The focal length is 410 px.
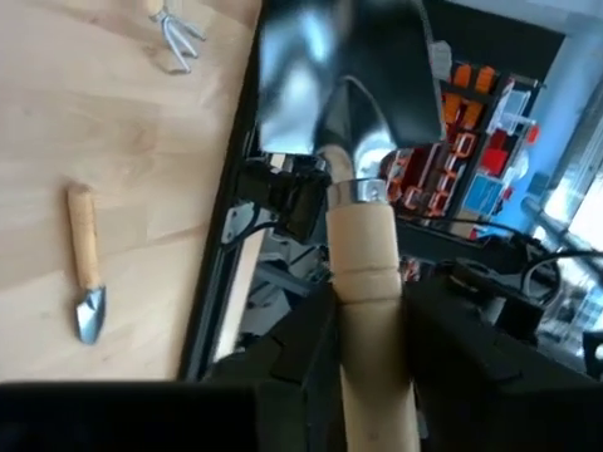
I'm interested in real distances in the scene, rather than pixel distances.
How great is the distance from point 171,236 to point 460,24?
441.9cm

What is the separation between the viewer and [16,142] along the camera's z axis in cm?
26.8

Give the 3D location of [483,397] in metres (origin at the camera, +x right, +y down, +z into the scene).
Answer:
(0.027, 0.026, 0.059)

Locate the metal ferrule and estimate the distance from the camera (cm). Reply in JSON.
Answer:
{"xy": [358, 192], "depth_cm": 9.9}

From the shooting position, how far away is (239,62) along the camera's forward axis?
467 mm

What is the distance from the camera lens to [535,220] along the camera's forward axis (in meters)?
4.17

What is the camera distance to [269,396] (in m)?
0.04

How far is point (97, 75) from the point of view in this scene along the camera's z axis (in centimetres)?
30.4

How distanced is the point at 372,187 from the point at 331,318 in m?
0.03

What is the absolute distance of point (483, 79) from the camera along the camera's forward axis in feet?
6.60

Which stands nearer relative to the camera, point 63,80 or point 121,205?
point 63,80

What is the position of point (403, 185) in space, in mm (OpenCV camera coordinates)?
(541, -214, 2114)

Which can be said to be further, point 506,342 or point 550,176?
point 550,176

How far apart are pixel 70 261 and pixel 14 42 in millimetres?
170

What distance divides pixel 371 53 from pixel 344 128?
0.02 m

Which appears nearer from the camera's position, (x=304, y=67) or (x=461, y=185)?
(x=304, y=67)

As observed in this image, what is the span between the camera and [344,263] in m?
0.10

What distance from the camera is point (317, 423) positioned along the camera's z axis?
71 mm
